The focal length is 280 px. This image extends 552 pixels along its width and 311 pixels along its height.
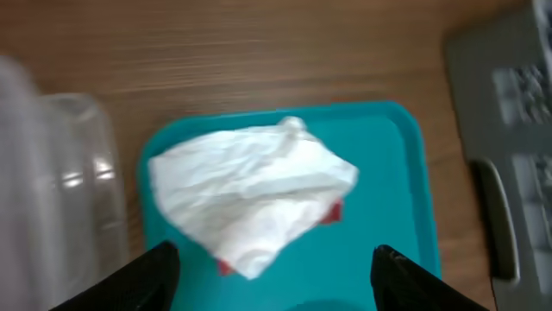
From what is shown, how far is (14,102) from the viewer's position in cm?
15.5

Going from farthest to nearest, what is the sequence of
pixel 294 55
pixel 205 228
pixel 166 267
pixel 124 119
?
pixel 294 55
pixel 124 119
pixel 205 228
pixel 166 267

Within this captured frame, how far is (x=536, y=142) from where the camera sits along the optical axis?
0.932 ft

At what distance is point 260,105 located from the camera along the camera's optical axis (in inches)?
11.73

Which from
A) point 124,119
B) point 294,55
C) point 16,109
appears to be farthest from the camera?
point 294,55

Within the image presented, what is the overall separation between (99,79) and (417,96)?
0.355m

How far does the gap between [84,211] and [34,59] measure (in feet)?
0.470

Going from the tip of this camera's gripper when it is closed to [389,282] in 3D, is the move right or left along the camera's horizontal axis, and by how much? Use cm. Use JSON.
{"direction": "right", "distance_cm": 3.4}

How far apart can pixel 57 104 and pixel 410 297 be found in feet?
0.970

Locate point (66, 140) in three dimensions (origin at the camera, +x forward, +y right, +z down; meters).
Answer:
(0.245, -0.186, -0.015)

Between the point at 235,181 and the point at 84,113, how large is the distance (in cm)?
14.7

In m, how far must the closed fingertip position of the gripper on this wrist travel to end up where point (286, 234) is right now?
0.170

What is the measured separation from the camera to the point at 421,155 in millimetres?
322

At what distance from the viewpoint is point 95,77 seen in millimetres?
260

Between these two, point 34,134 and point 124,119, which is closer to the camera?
point 34,134

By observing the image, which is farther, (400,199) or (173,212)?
(400,199)

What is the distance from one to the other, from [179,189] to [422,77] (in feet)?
1.046

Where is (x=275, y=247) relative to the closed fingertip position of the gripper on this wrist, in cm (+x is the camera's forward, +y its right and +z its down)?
(16.3, 0.0, 5.0)

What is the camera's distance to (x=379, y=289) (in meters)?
0.088

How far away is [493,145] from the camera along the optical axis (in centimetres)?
32.2

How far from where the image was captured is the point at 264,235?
257 mm

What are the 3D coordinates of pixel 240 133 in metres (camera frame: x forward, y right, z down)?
(0.281, -0.037, -0.023)

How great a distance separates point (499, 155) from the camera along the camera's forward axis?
1.046 feet

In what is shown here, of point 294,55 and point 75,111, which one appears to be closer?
point 75,111

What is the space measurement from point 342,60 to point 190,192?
22.5 centimetres

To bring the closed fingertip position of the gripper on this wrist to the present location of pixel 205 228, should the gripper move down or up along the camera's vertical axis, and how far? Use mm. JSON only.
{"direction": "down", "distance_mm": 28}

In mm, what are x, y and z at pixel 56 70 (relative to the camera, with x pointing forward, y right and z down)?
(252, -200, -79)
